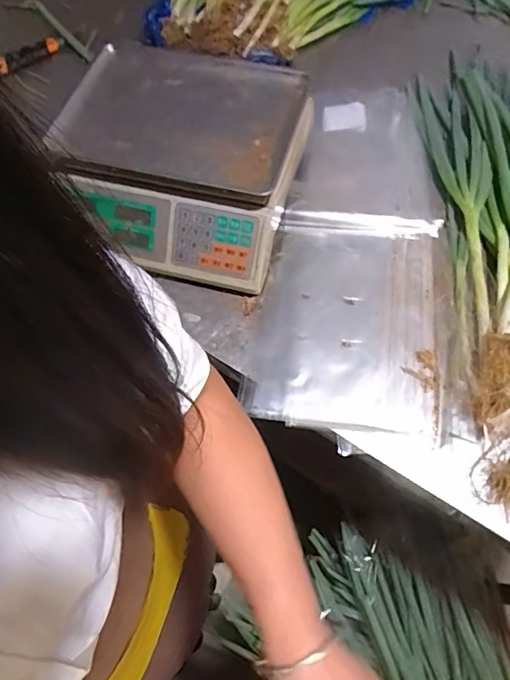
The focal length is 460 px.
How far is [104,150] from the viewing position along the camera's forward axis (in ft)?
2.436

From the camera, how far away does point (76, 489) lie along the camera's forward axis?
242 mm

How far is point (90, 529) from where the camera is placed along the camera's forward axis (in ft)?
0.813

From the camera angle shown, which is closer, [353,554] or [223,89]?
[223,89]

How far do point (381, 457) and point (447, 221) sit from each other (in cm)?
38.1

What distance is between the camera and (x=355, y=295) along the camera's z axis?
2.129ft

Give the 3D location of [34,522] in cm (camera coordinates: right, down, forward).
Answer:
(-10.6, 8.8, 22.0)

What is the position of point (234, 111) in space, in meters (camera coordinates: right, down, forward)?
(-0.030, -0.335, 0.673)

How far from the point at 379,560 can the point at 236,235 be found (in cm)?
68.0

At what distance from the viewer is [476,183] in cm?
71.6

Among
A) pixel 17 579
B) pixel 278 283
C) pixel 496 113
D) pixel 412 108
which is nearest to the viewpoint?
pixel 17 579

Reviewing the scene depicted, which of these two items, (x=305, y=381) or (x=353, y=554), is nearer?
(x=305, y=381)

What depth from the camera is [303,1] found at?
946mm

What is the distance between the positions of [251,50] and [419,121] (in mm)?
339

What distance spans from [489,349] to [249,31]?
29.35 inches

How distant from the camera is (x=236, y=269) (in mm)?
641

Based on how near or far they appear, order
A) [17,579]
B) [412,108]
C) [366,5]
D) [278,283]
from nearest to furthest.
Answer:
[17,579], [278,283], [412,108], [366,5]

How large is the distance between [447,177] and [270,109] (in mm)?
312

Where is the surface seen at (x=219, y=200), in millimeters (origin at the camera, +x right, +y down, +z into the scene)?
(-48, -188, 616)

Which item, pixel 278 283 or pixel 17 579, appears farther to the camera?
pixel 278 283

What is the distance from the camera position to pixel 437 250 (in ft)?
2.203

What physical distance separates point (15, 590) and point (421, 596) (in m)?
0.865

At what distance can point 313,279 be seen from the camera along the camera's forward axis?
0.658 meters
